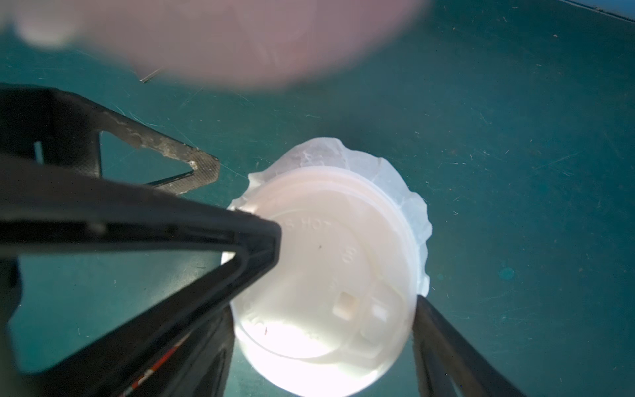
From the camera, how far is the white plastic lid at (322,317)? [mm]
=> 88 mm
